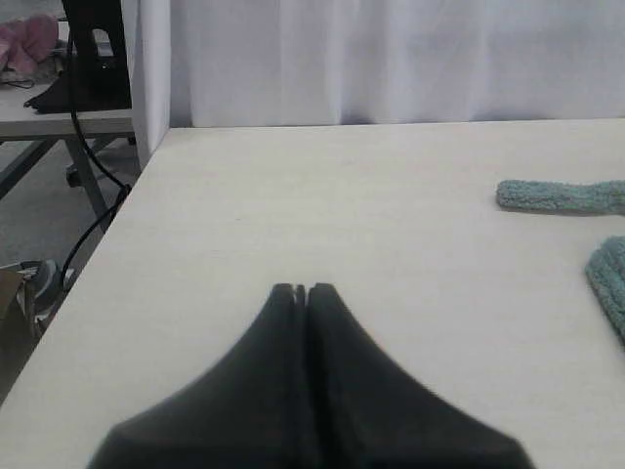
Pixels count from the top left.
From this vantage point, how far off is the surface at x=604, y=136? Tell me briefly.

The estimated depth of the surface at x=604, y=136 from the camera is 61.2 cm.

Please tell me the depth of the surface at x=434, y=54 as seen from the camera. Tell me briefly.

The z-distance from the camera to the surface at x=434, y=54 is 62.7 cm.

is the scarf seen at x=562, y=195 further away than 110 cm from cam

No.

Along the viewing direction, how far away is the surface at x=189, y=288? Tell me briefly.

The range from the camera to the surface at x=189, y=288 is 40.8 cm.

